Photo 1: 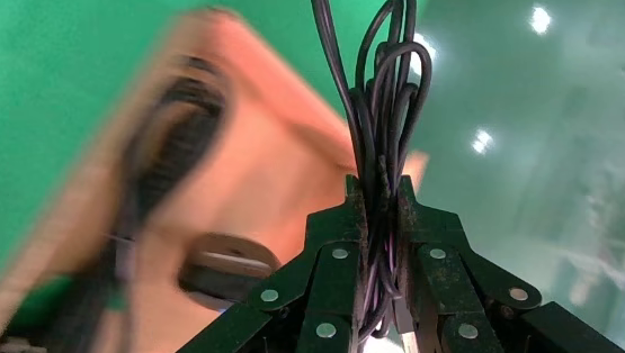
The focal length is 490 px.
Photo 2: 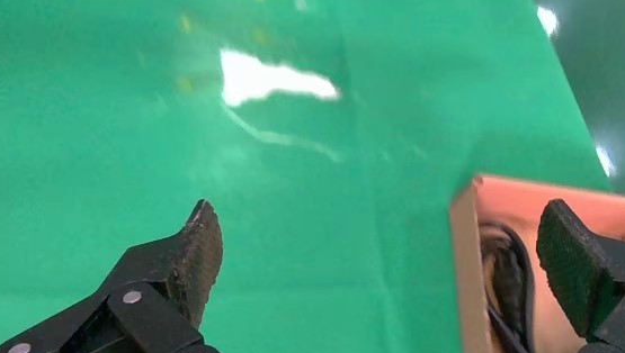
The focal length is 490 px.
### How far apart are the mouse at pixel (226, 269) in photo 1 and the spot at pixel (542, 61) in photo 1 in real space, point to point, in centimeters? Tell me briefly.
About 142.5cm apart.

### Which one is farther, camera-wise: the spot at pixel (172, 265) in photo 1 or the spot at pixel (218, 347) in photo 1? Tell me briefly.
The spot at pixel (172, 265) in photo 1 is the farther one.

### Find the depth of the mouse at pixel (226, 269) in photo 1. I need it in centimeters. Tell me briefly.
About 32.3cm.

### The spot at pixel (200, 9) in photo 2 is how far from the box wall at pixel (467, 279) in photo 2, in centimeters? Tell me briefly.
I'd say 32.3cm.

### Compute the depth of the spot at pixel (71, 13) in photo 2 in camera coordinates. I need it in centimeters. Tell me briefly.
About 41.3cm.

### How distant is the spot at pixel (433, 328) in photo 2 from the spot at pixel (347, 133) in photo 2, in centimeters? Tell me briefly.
roughly 17.0cm

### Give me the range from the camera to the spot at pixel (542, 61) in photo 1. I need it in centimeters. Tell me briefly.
145.7cm.

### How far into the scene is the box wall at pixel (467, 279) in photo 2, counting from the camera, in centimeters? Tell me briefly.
Roughly 34.7cm from the viewpoint.

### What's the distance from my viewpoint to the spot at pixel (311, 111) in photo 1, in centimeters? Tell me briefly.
It's roughly 33.5cm from the lens.

